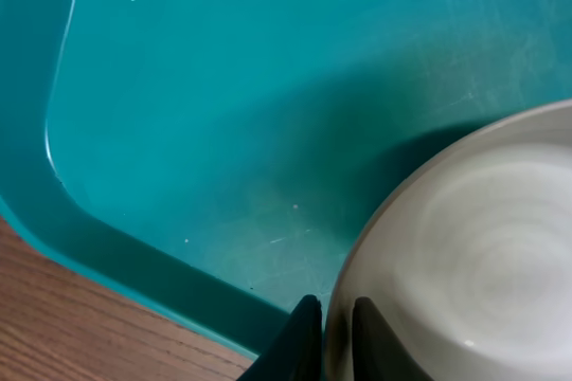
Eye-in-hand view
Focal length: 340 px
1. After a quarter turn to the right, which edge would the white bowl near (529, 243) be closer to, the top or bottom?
bottom
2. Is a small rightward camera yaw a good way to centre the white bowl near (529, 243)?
yes
